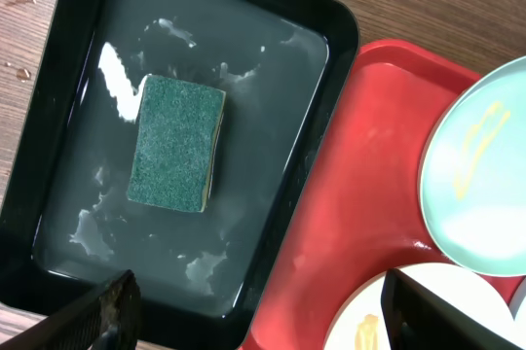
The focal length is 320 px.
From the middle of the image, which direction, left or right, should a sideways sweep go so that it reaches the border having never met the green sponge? right
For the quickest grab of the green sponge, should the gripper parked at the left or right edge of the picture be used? left
